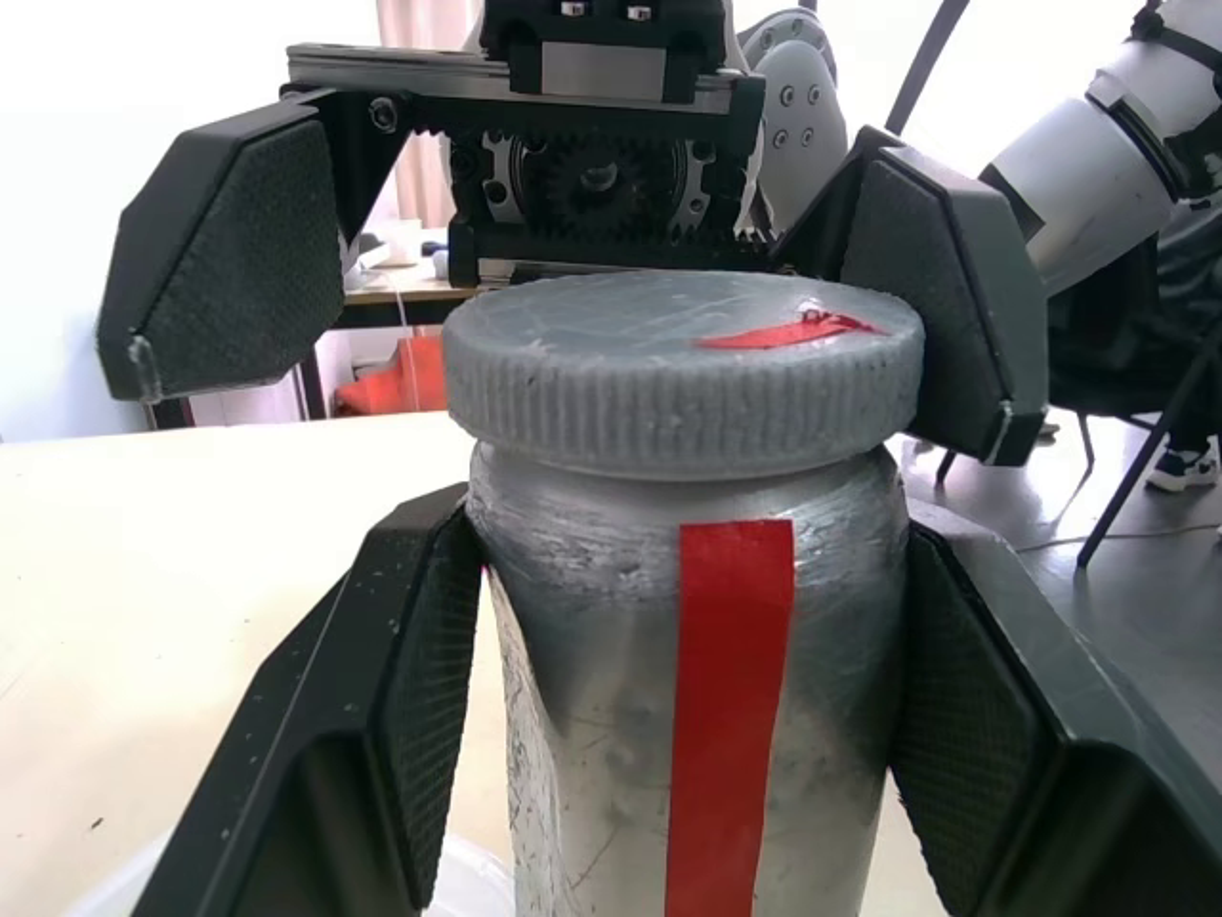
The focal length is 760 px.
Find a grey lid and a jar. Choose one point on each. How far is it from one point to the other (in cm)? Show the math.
Grey lid: at (583, 373), depth: about 6.3 cm
Jar: at (652, 411), depth: about 6.2 cm
Gap across the image: about 0.6 cm
Depth gap = 6.3 - 6.2 = 0.1 cm
Straight-line distance = sqrt(gap across the image^2 + depth gap^2) = sqrt(0.6^2 + 0.1^2) = 0.6 cm
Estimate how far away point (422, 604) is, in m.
0.074
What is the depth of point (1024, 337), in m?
0.064
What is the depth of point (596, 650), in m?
0.071
